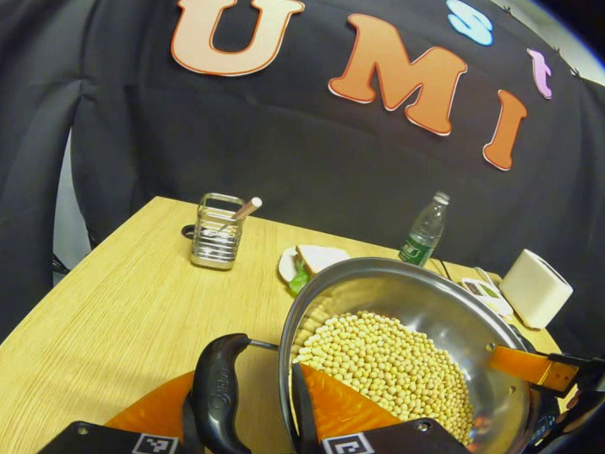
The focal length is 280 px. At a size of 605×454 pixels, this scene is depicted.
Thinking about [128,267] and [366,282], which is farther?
[128,267]

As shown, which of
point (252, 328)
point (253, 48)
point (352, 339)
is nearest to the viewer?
point (352, 339)

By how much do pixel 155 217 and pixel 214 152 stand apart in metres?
0.271

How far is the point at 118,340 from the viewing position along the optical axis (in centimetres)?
21.9

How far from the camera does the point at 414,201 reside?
0.740 metres

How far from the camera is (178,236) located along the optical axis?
0.462 m

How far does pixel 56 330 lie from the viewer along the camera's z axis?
0.185 meters

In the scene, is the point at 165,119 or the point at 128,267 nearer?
the point at 128,267

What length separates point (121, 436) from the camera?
45mm

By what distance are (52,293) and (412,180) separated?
2.676 feet

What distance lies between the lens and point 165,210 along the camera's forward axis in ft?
1.778

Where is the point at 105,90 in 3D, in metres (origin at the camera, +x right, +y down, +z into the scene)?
(-0.495, -0.434, 0.507)

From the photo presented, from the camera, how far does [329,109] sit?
2.065 feet

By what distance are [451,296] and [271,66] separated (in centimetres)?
65.5

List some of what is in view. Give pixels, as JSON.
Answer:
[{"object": "wire holder", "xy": [216, 231]}]

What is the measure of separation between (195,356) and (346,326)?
0.163 metres

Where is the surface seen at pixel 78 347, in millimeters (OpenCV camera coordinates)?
(-222, 140, 184)

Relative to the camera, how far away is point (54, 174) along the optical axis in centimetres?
46.2
